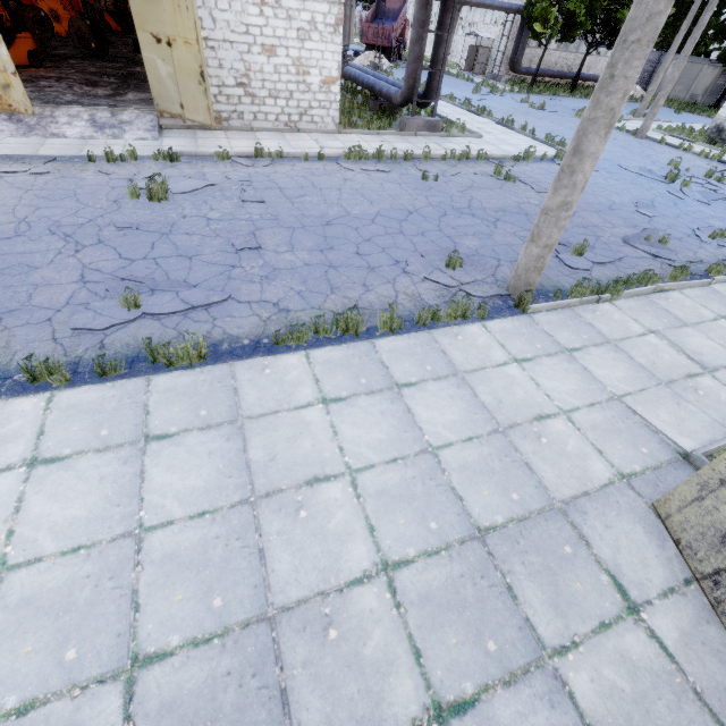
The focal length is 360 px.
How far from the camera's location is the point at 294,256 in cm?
705

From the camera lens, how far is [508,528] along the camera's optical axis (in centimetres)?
363

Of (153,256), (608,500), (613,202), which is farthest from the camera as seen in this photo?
(613,202)

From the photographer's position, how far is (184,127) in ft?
41.2

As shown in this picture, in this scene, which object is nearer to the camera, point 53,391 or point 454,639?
point 454,639

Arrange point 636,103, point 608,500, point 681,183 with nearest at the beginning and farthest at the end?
1. point 608,500
2. point 681,183
3. point 636,103

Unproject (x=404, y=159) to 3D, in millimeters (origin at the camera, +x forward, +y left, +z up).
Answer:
(12484, -1424, 7003)

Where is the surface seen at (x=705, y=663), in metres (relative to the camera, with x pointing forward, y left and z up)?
(2.98, -2.81, -2.46)

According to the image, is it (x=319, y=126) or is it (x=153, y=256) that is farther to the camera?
(x=319, y=126)

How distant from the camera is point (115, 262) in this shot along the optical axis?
6.29m

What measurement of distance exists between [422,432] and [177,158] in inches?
413

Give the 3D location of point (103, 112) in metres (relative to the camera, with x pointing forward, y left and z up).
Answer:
(11.77, 8.40, 8.11)

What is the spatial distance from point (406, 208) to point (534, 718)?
31.2ft

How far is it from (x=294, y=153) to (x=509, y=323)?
9.25 meters

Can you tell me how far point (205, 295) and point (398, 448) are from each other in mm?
3929

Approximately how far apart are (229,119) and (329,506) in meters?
14.8

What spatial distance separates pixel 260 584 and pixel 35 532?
203 centimetres

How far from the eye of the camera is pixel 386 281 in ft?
22.1

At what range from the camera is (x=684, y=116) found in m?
30.6

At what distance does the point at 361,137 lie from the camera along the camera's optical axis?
1424cm

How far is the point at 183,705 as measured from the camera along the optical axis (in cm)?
250

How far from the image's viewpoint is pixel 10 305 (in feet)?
17.1

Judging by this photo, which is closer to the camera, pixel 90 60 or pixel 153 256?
pixel 153 256
